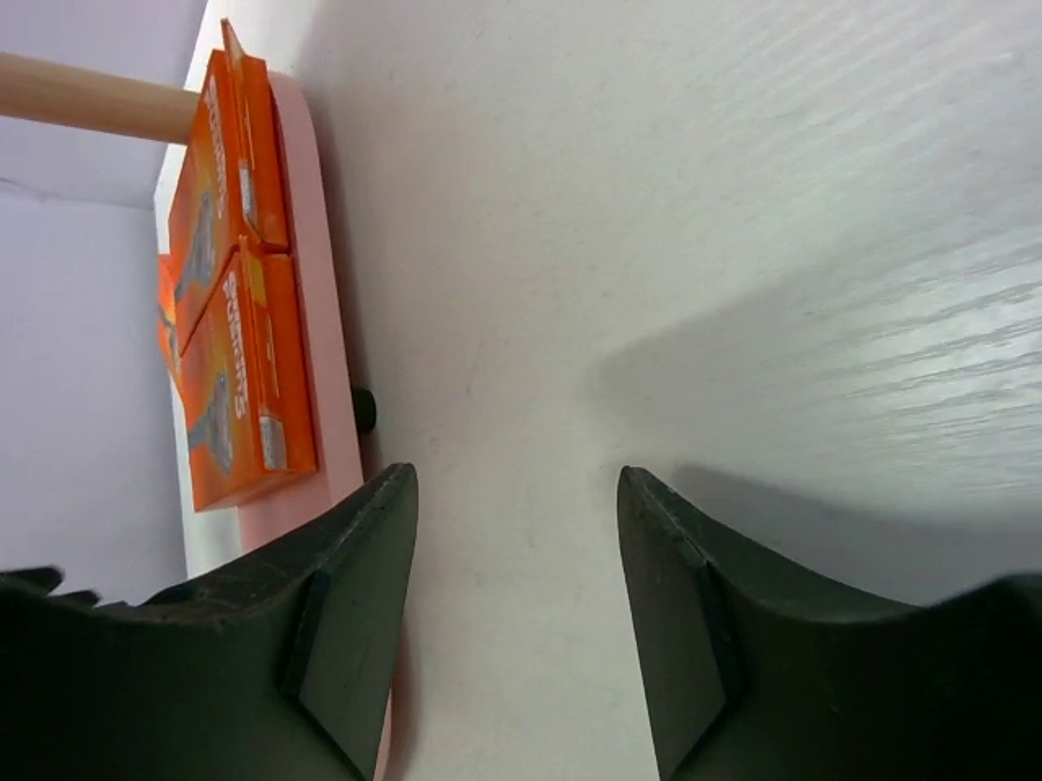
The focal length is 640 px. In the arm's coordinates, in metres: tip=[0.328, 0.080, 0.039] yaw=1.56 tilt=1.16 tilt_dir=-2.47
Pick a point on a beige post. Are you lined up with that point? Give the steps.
Beige post: pixel (41, 90)
Where the gripper would land if lowered vertically: (611, 454)
Offset right in the picture ~ -0.280 m
Offset up in the picture ~ 0.151 m
Picture right, in the arm's axes = (cos(yaw), sin(yaw)) = (cos(1.56), sin(1.56)) = (0.011, 1.000)
Picture up, in the arm's axes = (-sin(yaw), cos(yaw)) = (-1.000, 0.011)
Move = offset right * picture right + offset up * picture up = -0.280 * (0.011, 1.000) + 0.151 * (-1.000, 0.011) = (-0.154, -0.278) m
Target = tip + move = (0.328, 0.080) + (-0.154, -0.278) = (0.174, -0.198) m
Length of the move = sqrt((-0.154)**2 + (-0.278)**2) = 0.318 m
Lined up (within 0.02 m)? 0.318 >= 0.02, so no
